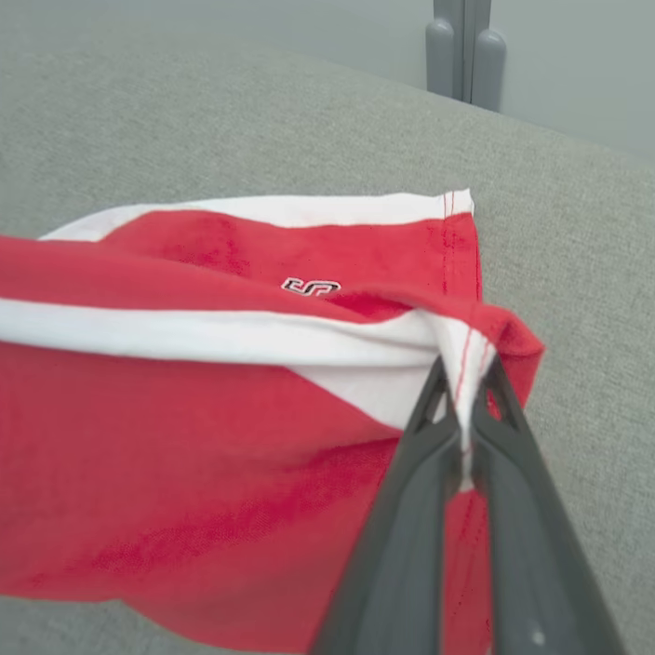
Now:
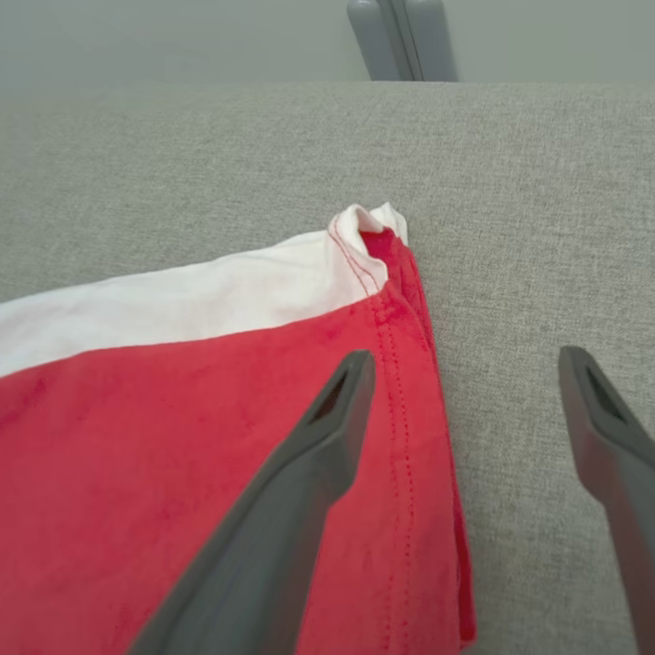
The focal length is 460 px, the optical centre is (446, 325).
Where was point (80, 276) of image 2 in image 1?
[220, 178]
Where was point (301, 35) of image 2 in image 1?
[377, 35]
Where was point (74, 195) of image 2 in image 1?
[215, 117]
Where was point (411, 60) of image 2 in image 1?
[464, 84]
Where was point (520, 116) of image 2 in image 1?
[561, 157]
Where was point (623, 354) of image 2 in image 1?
[598, 321]
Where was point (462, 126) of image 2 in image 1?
[521, 152]
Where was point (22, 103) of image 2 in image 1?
[163, 28]
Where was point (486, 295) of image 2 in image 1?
[519, 265]
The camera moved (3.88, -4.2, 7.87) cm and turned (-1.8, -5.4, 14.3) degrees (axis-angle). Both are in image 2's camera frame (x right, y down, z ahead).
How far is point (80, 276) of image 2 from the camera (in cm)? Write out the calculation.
In image 1: (220, 178)
Lens distortion: too large to triangulate
Depth ≈ 20.7 cm
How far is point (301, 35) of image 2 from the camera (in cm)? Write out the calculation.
In image 1: (377, 35)
Lens distortion: small
With the camera's turn undone = (377, 35) rotated by (1.8, 5.4, -14.3) degrees = (348, 41)
Shift in x = 348 − 301 = 47 px
Pixels from centre = 348 − 446 = -98 px
Depth = (focal length × move right − pixels from centre × move ahead) / shift = (460 × 3.88 − (-98) × 7.87) / 47 = (1784.8 − (-771.26)) / 47 = 2556.06 / 47 = 54.4 cm
